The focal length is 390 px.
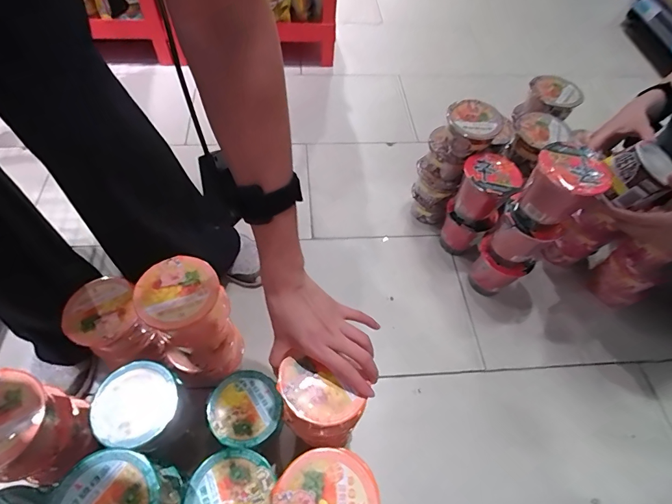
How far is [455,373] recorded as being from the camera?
2.310 feet

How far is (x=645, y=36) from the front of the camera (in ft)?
4.23

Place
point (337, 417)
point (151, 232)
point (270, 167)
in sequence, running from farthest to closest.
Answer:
point (151, 232), point (337, 417), point (270, 167)

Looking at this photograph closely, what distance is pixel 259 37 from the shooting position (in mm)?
247

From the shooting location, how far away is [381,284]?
79.5 cm

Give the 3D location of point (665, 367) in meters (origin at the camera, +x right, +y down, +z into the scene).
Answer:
(0.612, 0.215, 0.731)

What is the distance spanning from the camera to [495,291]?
779mm

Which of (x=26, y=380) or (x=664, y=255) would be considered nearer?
(x=26, y=380)

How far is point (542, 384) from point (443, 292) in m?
0.24

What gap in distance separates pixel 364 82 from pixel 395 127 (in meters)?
0.20

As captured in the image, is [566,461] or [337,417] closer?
[337,417]

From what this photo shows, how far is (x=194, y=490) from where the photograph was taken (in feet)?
1.35

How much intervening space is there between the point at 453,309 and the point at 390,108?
0.65 metres

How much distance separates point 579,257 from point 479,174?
0.32 meters

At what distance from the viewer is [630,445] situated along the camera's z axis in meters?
0.67

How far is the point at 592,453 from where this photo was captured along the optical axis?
0.65m

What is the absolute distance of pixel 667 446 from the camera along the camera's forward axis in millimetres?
666

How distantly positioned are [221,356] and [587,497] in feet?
2.01

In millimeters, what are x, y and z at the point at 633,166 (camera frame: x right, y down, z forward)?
(419, -120, 553)

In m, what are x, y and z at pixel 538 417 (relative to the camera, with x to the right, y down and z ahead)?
(0.355, 0.290, 0.685)

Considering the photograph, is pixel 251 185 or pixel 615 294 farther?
pixel 615 294

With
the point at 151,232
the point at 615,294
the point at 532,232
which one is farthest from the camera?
the point at 615,294

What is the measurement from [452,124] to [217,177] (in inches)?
19.19
